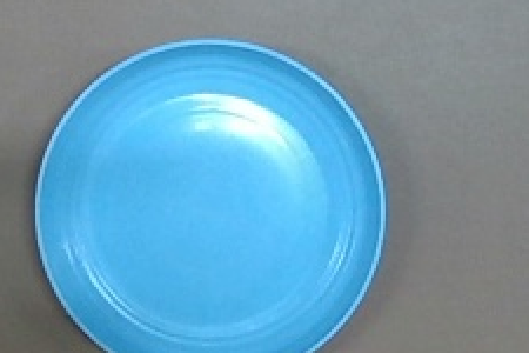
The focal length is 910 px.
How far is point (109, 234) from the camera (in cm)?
53.4
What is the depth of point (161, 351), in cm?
53.4
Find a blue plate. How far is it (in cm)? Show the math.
Position in the image: (210, 212)
Edges: (34, 212), (386, 212)
Apparent span = 386 - 34 = 352 px
Real span: about 19.9 cm
Distance = focal length * real span / apparent span = 910 * 19.9 / 352 = 51.4 cm
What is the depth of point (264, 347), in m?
0.533
